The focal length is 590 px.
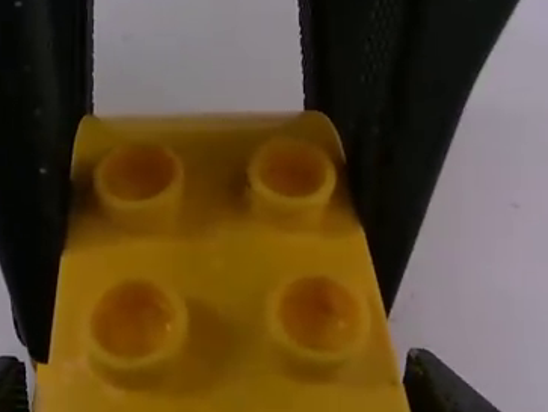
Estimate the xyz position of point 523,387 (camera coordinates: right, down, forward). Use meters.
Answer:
(0.048, 0.035, 0.122)

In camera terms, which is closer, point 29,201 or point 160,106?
point 29,201

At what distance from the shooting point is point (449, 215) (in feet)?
0.472

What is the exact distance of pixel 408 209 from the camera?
2.84 inches

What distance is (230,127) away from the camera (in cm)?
6.8

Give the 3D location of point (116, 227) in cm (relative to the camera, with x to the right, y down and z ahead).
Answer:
(-1.7, 0.2, 6.2)

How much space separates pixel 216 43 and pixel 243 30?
0.010 metres

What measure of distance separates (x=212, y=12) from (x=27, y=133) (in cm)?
13.1

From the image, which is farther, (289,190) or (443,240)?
(443,240)

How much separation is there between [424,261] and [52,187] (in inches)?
3.70

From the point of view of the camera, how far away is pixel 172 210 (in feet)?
0.202

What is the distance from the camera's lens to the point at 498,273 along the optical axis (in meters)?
0.136

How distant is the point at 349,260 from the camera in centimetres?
6.3

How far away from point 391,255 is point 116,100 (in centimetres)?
10.1

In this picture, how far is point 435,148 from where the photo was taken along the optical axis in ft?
0.221

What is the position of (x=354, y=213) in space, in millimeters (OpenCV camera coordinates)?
(9, 1, 69)

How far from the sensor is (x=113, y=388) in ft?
0.177

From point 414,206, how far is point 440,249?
0.070 metres

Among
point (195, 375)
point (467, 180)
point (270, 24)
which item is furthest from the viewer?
point (270, 24)

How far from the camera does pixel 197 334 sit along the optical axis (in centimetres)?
5.6

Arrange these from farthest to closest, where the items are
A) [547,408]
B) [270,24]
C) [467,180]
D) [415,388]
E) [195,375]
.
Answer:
[270,24]
[467,180]
[547,408]
[415,388]
[195,375]

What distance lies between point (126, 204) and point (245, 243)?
0.013m

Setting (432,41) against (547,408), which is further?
(547,408)
